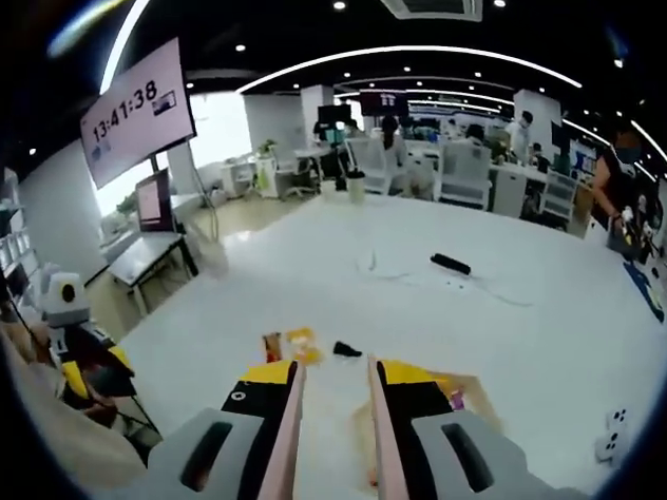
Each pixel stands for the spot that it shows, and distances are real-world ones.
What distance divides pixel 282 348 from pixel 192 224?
2.27 meters

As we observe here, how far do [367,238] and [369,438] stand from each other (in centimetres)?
56.9

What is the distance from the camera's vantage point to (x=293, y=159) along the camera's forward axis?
3.53 meters

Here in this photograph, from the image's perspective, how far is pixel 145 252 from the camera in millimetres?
598

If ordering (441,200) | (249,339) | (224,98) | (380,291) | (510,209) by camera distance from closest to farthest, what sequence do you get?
(249,339)
(380,291)
(441,200)
(510,209)
(224,98)

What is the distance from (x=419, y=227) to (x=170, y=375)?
844 millimetres

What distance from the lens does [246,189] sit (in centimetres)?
438.8

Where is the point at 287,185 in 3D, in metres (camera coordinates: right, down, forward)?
(-0.828, -1.174, 3.866)

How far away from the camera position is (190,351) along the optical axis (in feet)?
1.22

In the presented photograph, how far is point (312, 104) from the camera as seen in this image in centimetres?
525.6

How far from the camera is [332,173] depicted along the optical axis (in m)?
3.96

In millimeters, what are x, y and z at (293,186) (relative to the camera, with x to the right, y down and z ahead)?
(-724, -1172, 3944)

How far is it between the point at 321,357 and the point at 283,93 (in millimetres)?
6756

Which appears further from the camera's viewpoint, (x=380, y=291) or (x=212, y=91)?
(x=212, y=91)

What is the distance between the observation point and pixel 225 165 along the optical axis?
13.716 ft

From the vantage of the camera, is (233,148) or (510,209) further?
(233,148)

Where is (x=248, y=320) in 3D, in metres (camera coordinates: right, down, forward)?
(-0.187, 0.153, 0.450)

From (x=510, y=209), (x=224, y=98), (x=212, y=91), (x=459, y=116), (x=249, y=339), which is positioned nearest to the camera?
(x=249, y=339)

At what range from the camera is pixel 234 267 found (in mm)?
641

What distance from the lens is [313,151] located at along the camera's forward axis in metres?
3.65

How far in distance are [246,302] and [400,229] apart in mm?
541

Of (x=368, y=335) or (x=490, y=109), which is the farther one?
(x=490, y=109)

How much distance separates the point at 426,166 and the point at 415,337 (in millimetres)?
2406
